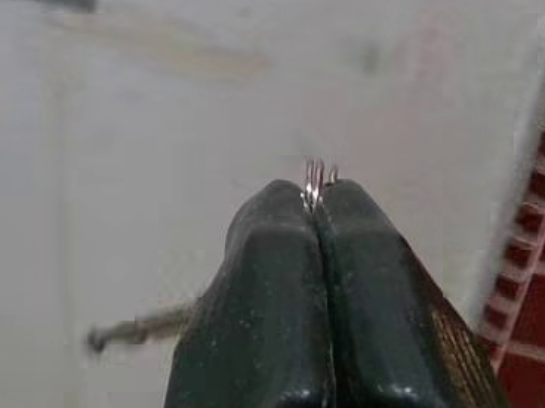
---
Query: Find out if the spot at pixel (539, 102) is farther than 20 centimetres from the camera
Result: yes
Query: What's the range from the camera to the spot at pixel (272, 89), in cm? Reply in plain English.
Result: The camera is 35.6 centimetres from the spot at pixel (272, 89).
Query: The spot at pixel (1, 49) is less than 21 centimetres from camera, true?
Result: no
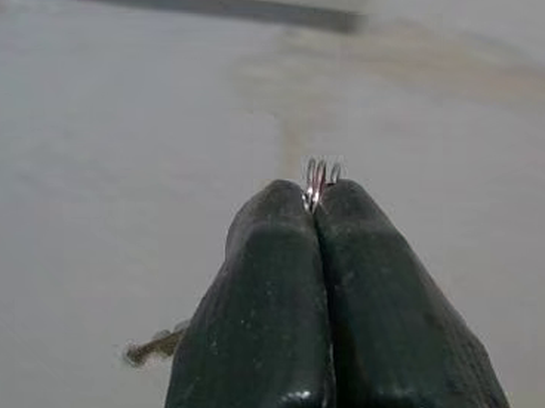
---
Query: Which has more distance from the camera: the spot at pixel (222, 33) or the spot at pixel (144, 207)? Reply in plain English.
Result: Probably the spot at pixel (144, 207).
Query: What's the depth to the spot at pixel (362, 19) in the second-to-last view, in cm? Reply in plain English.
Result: Roughly 32.4 centimetres.
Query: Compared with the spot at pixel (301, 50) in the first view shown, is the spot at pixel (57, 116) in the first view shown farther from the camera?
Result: yes
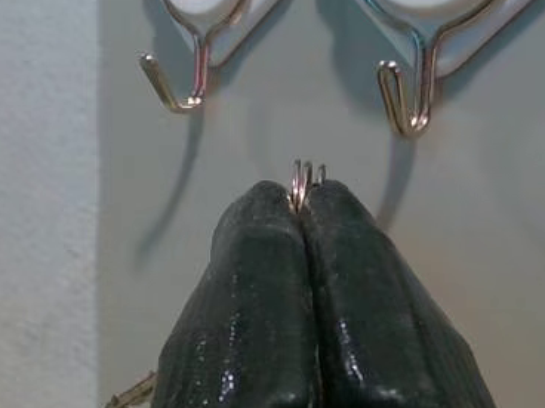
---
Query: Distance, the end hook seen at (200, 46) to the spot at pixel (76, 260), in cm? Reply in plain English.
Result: Just about 9.5 centimetres.
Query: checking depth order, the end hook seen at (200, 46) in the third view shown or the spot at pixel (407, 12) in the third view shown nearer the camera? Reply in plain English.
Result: I'd say the spot at pixel (407, 12) in the third view shown.
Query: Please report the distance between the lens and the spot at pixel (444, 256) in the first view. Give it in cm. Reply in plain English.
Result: It's about 35.4 centimetres away.
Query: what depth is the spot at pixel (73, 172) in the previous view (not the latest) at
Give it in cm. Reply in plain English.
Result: Maybe 41.8 centimetres.
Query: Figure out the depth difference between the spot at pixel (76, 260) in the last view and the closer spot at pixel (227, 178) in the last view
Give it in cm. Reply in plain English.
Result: Around 4.7 centimetres deeper.
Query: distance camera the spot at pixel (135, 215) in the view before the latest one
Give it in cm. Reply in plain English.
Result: About 42.1 centimetres.
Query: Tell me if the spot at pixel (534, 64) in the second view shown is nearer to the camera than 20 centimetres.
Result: no
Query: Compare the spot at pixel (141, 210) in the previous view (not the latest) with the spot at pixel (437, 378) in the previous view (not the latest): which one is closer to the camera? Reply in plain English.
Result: The spot at pixel (437, 378) in the previous view (not the latest).
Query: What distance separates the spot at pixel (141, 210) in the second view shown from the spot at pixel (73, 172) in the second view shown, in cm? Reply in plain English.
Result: Around 5.6 centimetres.
